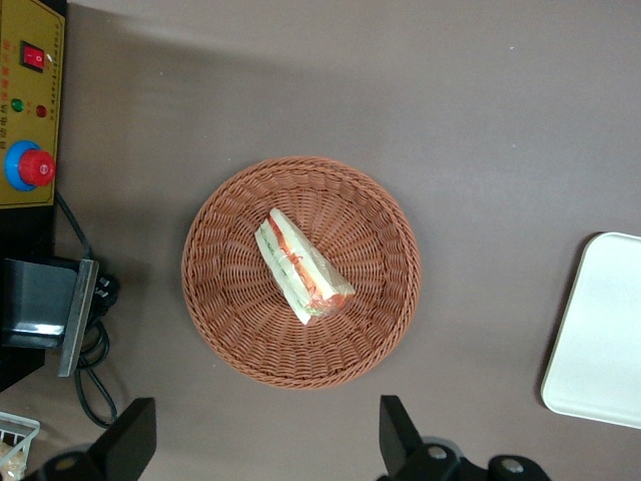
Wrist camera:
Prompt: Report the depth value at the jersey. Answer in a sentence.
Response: I can't spot any jersey.

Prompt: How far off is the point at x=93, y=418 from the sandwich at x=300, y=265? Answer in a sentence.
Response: A string stretched from the sandwich at x=300, y=265 to the point at x=93, y=418 would measure 16.2 inches.

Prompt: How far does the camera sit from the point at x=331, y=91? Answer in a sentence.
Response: The camera is separated from the point at x=331, y=91 by 19.6 inches.

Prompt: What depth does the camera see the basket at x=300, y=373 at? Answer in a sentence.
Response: In camera coordinates, the basket at x=300, y=373 has a depth of 20.1 inches.

